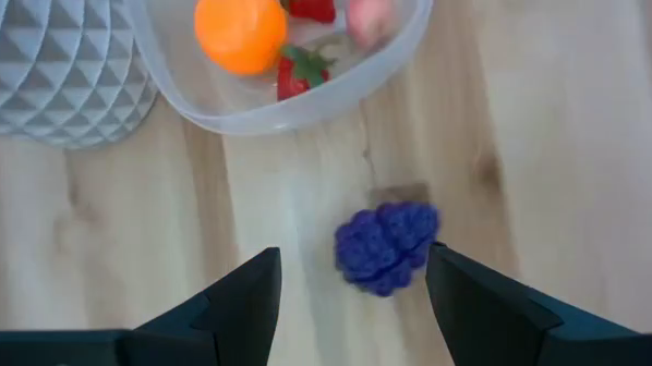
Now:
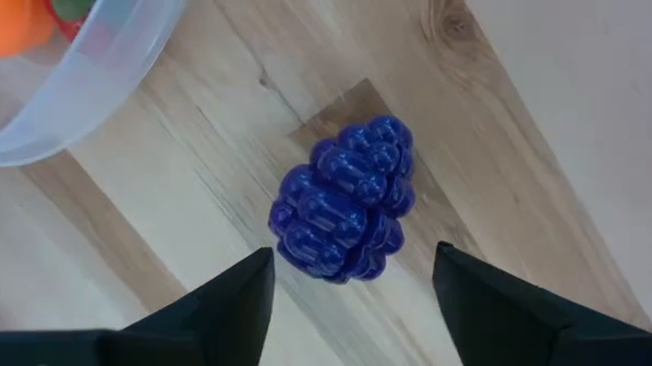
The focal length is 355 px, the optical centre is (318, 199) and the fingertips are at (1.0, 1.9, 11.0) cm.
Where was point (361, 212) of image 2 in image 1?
[396, 251]
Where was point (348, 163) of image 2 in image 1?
[400, 220]
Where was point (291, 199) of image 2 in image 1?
[357, 226]
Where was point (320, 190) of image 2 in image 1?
[377, 227]
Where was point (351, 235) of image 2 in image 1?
[385, 261]
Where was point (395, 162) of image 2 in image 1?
[427, 233]
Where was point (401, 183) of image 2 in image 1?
[425, 247]
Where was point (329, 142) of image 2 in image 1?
[391, 204]
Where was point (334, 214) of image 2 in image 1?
[379, 244]
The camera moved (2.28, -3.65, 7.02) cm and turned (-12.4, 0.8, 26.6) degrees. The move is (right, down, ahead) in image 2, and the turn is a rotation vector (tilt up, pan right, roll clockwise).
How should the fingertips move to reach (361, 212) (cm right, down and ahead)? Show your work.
Match in image 1: (396, 251)
Lens distortion: small
Corrected for the turn = (396, 251) rotated by (12.4, -0.8, -26.6) degrees = (389, 137)
Parallax in y = 137 - 212 = -75 px
Pixels from centre = 137 - 199 = -62 px
Depth = (focal length · move down - pixels from centre · move ahead) / parallax = (355 · (-3.65) - (-62) · 7.02) / (-75) = (-1295.75 - (-435.24)) / (-75) = -860.51 / (-75) = 11.5 cm
Right of the camera = (x - centre x) · depth / focal length = (361 - 318) · 11.5 / 355 = 1.4 cm
Down from the camera = (y - centre y) · depth / focal length = (212 - 199) · 11.5 / 355 = 0.4 cm
Offset = (right, down, depth) - fingertips = (1.4, 0.4, 11.5) - (1.0, 1.9, 11.0) = (0.4, -1.5, 0.5) cm
Would closing now pinch that exact spot? maybe
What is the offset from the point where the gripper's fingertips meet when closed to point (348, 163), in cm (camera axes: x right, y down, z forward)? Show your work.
Match in image 1: (400, 220)
Lens distortion: small
Corrected for the turn = (400, 220) rotated by (12.4, -0.8, -26.6) degrees = (380, 107)
Parallax in y = 107 - 163 = -56 px
Pixels from centre = 107 - 199 = -92 px
Depth = (focal length · move down - pixels from centre · move ahead) / parallax = (355 · (-3.65) - (-92) · 7.02) / (-56) = (-1295.75 - (-645.84)) / (-56) = -649.91 / (-56) = 11.6 cm
Right of the camera = (x - centre x) · depth / focal length = (348 - 318) · 11.6 / 355 = 1.0 cm
Down from the camera = (y - centre y) · depth / focal length = (163 - 199) · 11.6 / 355 = -1.2 cm
Offset = (right, down, depth) - fingertips = (1.0, -1.2, 11.6) - (1.0, 1.9, 11.0) = (0.0, -3.1, 0.6) cm
Would closing now pinch that exact spot? no
